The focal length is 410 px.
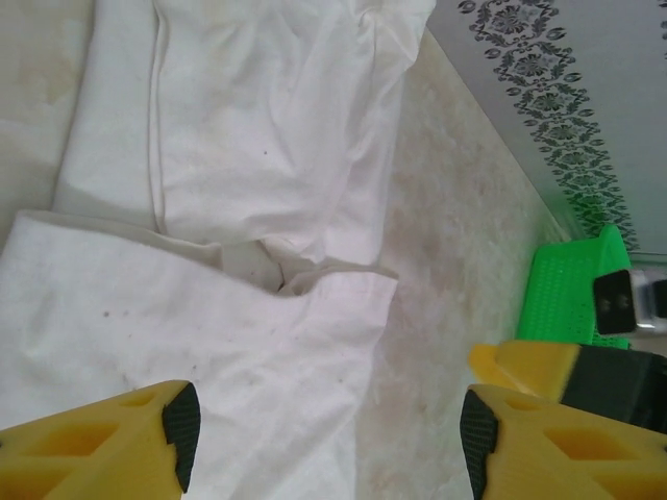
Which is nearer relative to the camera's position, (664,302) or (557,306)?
(664,302)

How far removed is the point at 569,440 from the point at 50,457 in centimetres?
8.5

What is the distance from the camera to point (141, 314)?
0.692 feet

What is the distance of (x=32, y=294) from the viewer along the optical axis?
0.590ft

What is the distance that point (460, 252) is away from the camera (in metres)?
0.456

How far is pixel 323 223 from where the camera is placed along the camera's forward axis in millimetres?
275

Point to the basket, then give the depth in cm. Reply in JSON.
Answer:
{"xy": [568, 297], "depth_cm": 54.9}

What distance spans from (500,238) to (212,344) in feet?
1.380

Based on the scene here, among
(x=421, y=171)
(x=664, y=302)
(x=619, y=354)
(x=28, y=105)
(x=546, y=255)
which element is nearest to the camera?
(x=28, y=105)

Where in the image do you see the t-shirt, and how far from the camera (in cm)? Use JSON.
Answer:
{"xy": [261, 156], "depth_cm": 26.0}

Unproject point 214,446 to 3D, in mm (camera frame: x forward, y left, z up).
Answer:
(248, 68, -117)

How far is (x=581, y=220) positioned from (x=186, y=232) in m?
0.657

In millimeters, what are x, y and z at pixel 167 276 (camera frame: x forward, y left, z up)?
(212, 82, -12)

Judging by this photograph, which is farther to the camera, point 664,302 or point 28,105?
point 664,302

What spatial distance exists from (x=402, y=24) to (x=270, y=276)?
0.224 m

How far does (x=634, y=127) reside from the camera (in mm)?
435

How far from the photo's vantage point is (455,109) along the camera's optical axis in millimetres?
430

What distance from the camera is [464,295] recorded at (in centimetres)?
47.1

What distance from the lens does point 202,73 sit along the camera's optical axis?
23.0 centimetres
